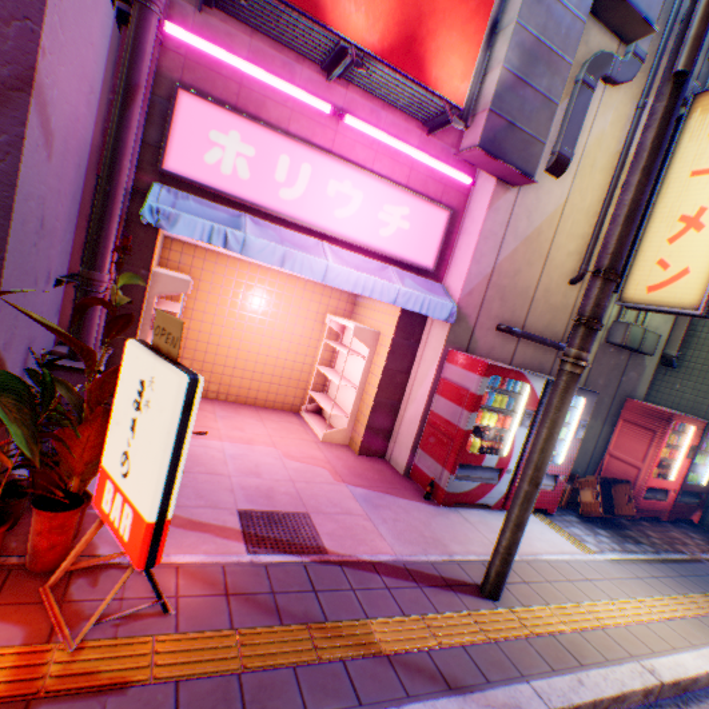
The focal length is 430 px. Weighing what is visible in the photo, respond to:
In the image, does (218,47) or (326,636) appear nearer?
(326,636)

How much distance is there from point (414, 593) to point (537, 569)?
1.90 meters

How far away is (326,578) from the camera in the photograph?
3.60 m

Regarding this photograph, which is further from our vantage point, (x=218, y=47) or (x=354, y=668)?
(x=218, y=47)

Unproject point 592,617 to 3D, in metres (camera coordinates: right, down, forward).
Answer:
(2.37, 2.63, 4.02)

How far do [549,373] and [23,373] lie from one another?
7044mm

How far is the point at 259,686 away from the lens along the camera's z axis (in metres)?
2.47

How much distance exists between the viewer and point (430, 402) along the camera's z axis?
6421 mm

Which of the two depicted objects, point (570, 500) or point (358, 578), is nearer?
point (358, 578)

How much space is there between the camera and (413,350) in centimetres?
686

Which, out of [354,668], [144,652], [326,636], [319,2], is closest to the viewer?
[144,652]

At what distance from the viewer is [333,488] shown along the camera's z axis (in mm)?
5421

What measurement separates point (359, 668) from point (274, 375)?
18.8 ft

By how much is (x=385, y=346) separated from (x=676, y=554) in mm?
5625

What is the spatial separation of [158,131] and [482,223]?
13.8 ft

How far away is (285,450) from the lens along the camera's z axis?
6.24m

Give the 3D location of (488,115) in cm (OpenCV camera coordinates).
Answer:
(164, -290, 527)

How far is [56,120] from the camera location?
3.21m

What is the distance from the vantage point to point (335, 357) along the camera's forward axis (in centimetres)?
831

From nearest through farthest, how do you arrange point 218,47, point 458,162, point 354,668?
point 354,668, point 218,47, point 458,162

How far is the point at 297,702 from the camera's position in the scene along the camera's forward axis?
2.42 meters

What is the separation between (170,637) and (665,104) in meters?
5.32

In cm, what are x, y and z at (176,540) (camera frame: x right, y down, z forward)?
(-149, 158, 361)
